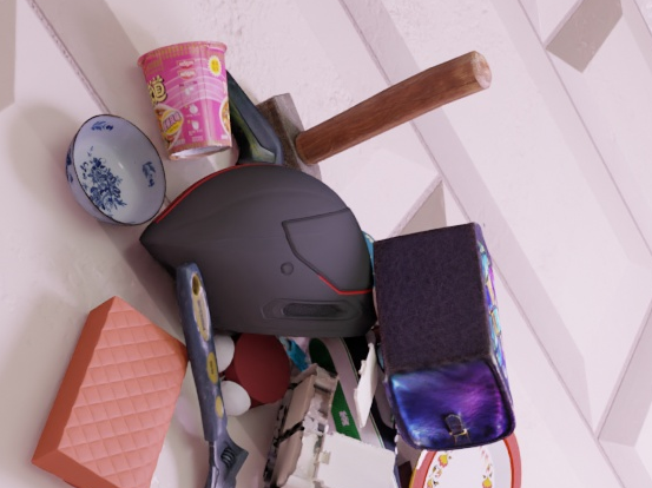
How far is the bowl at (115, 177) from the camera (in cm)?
107.6
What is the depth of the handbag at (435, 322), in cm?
118.1
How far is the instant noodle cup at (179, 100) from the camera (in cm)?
116.1
